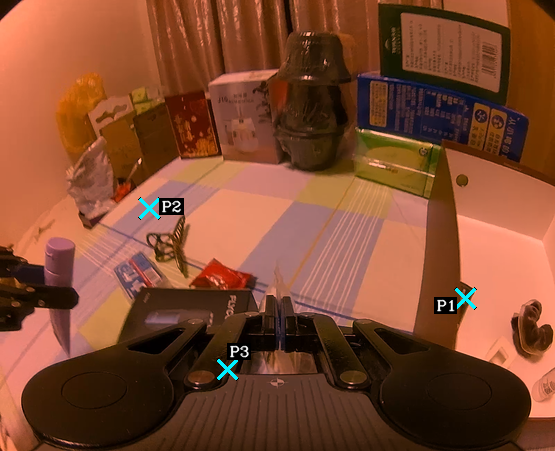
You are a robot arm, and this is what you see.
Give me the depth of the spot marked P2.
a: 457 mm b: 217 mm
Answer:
a: 457 mm
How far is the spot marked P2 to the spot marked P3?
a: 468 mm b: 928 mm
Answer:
a: 468 mm
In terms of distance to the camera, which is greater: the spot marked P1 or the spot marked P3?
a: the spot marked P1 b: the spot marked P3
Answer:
a: the spot marked P1
